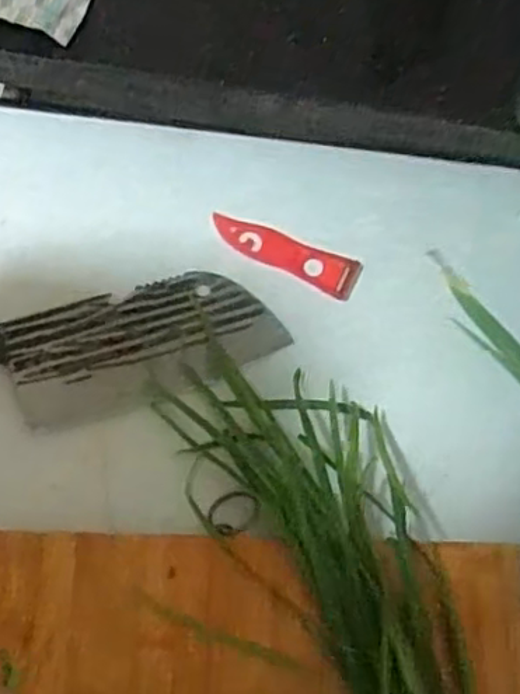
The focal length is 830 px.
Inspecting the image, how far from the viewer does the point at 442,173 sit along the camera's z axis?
0.610 meters

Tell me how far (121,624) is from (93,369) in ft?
0.525

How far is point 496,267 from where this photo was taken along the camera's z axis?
0.594m

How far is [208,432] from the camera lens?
0.511 meters

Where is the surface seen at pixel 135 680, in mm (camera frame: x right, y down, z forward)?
(-67, 179, 439)

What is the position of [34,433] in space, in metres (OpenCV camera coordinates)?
(-0.139, 0.054, 0.507)

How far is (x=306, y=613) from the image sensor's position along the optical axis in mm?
456

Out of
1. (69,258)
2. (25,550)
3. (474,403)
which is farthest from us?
(69,258)

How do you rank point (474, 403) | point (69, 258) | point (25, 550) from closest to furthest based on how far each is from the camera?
1. point (25, 550)
2. point (474, 403)
3. point (69, 258)

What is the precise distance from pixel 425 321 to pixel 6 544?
0.291 m

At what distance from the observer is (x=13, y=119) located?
608 mm

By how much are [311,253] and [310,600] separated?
0.235m

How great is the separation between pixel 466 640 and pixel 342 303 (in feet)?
0.734

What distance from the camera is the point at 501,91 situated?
540 mm

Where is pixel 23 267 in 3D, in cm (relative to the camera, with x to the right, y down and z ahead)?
(-16.1, -5.4, 56.4)

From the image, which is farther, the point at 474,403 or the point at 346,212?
the point at 346,212

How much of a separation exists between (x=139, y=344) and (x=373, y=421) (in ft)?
0.514

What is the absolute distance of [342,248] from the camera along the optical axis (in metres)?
0.578

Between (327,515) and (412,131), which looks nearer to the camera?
(327,515)

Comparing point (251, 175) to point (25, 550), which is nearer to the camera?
point (25, 550)

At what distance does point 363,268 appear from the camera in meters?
0.571

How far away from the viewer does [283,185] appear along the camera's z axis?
60.0 centimetres

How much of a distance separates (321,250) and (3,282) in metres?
0.216
